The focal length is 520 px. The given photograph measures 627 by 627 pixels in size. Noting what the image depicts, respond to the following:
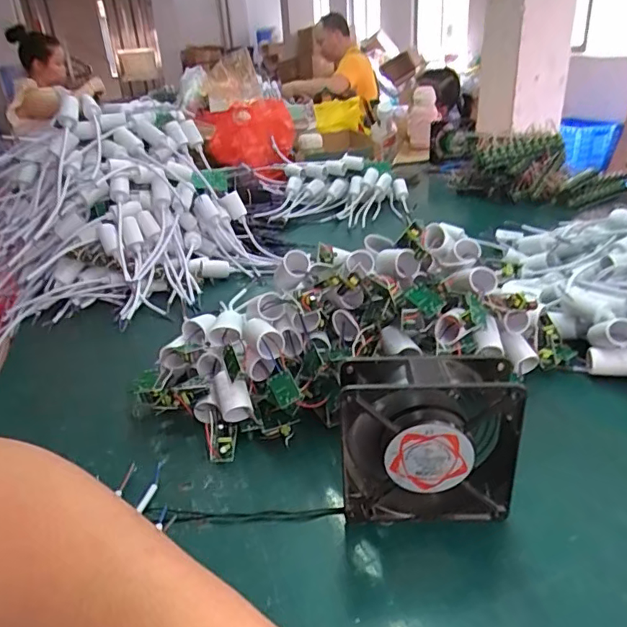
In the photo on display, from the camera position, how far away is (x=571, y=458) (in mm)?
429

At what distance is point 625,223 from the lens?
670 mm

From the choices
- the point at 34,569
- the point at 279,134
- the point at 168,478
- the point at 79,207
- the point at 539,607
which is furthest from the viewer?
the point at 279,134

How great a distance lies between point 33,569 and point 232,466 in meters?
0.230

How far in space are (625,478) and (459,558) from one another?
0.529 ft

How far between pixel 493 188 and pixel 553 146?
6.01 inches

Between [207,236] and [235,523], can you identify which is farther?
[207,236]

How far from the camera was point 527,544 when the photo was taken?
35.6 cm

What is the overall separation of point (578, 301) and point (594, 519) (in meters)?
0.251

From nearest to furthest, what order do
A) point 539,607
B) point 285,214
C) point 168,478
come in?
point 539,607 < point 168,478 < point 285,214

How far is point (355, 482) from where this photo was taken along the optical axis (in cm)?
37.2

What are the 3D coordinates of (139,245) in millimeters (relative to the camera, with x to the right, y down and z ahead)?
(-274, -107, 813)

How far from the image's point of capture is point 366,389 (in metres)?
0.337

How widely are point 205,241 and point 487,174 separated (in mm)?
635

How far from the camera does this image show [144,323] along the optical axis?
2.321 ft

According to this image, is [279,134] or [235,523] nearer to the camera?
[235,523]

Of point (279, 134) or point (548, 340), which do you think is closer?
point (548, 340)

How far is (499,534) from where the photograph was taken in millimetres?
366

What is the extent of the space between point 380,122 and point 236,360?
1086 millimetres

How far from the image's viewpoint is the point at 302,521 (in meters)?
0.391

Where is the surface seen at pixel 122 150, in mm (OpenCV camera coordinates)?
(-322, -276, 873)

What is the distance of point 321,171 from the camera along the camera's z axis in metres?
1.152

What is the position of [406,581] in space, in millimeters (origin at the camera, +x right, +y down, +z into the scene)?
(62, 178, 342)
